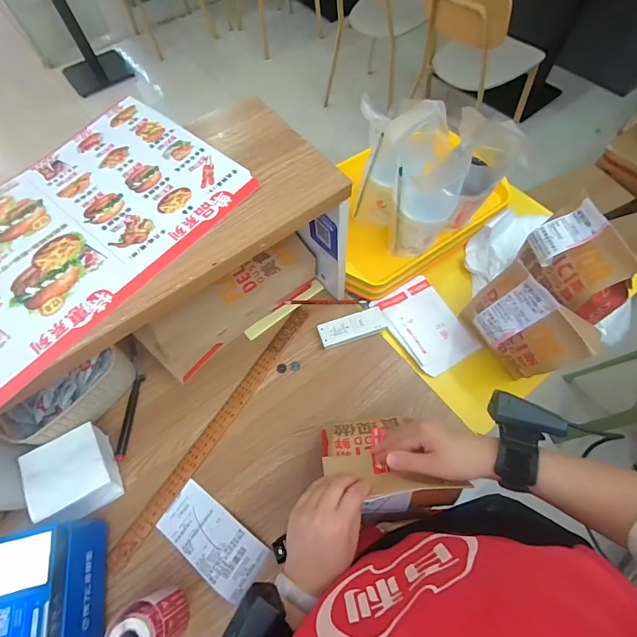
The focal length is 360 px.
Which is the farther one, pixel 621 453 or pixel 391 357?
pixel 621 453

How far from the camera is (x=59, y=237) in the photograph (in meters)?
0.42

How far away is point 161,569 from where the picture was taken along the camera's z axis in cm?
51.6

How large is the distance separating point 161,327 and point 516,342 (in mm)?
549

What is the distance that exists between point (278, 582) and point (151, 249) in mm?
374

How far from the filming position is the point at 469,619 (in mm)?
223

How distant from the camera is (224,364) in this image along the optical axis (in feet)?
2.13

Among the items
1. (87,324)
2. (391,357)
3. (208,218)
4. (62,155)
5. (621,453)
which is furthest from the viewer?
(621,453)

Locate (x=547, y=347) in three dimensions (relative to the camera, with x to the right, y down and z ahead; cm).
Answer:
(32.4, 4.1, 50.3)

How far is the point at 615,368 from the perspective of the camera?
1.08 m

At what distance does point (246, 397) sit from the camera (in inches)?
24.39

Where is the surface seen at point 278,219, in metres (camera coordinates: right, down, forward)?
(-0.047, -0.117, 0.420)

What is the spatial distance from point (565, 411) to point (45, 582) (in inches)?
56.03

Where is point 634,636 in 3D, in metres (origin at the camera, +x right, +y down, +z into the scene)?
(0.160, 0.161, 0.181)

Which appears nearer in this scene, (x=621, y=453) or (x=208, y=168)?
(x=208, y=168)

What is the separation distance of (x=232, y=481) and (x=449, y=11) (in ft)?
5.27

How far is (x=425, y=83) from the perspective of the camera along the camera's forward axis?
74.73 inches

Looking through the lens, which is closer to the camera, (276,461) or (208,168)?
(208,168)

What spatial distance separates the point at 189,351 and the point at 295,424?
0.719ft

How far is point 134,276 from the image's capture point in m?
0.39

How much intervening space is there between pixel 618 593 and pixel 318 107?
238.5 cm

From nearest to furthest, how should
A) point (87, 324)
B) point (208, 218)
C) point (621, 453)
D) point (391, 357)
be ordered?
point (87, 324) < point (208, 218) < point (391, 357) < point (621, 453)

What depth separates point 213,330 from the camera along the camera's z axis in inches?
24.15
